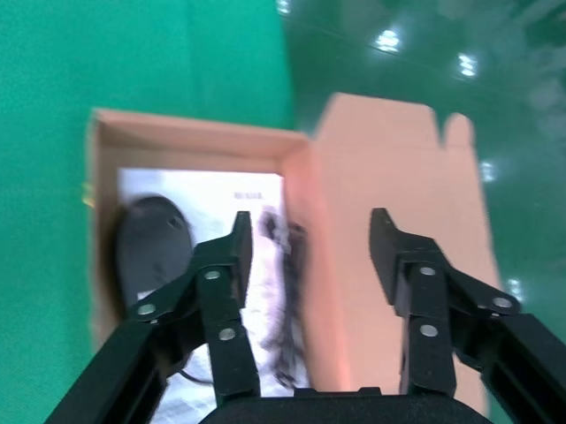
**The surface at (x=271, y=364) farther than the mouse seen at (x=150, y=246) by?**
about 1.7 inches

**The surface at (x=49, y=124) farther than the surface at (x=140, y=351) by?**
about 7.4 inches

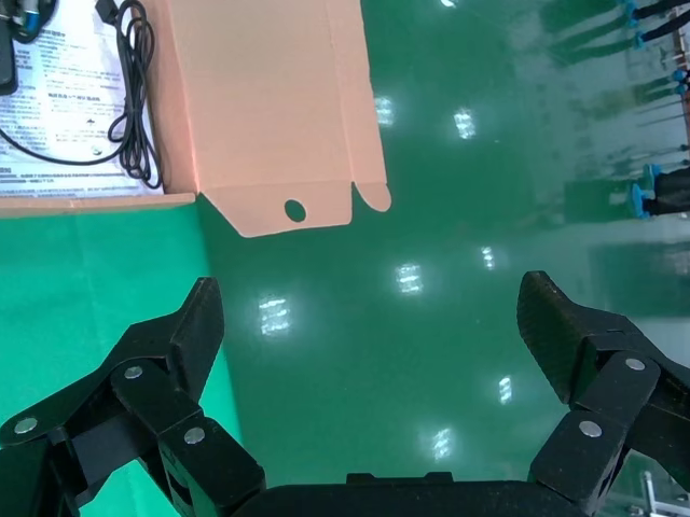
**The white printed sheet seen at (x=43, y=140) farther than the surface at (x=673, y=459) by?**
about 9.7 inches

